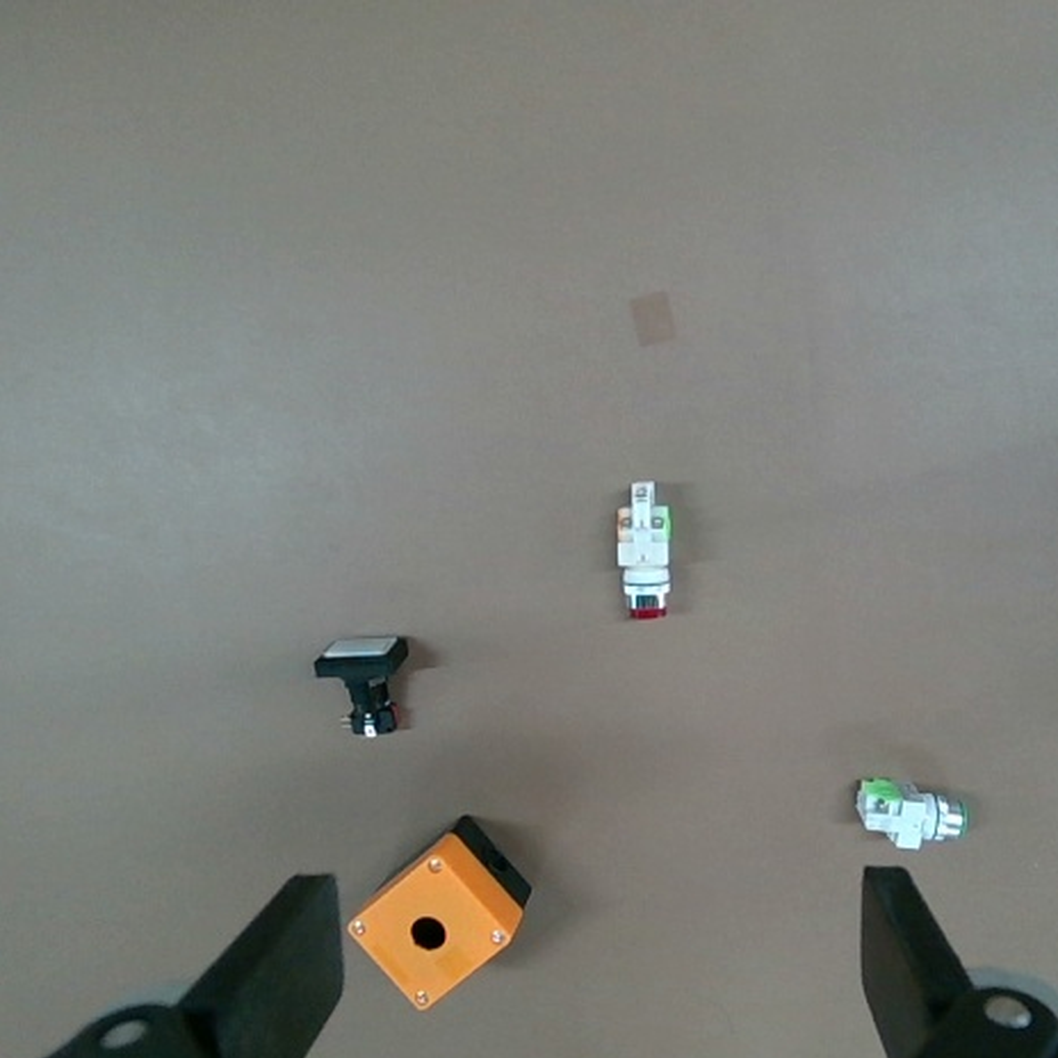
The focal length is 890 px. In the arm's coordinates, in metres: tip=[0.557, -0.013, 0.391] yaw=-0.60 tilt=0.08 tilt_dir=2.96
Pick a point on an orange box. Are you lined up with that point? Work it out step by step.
Orange box: pixel (436, 910)
Going straight down, the gripper lands at: (692, 579)
Error right in the picture ~ -0.154 m
Error up in the picture ~ -0.189 m
Picture right, in the arm's axes = (cos(yaw), sin(yaw)) = (cos(-0.60), sin(-0.60)) = (0.825, -0.565)
Picture up, in the arm's axes = (-sin(yaw), cos(yaw)) = (0.565, 0.825)
Move = error right * picture right + error up * picture up = -0.154 * (0.825, -0.565) + (-0.189) * (0.565, 0.825) = (-0.234, -0.069) m
Goal = tip + move = (0.557, -0.013) + (-0.234, -0.069) = (0.323, -0.082) m
Length of the move = sqrt((-0.234)**2 + (-0.069)**2) = 0.244 m
Lined up (within 0.02 m)? 0.244 >= 0.02, so no
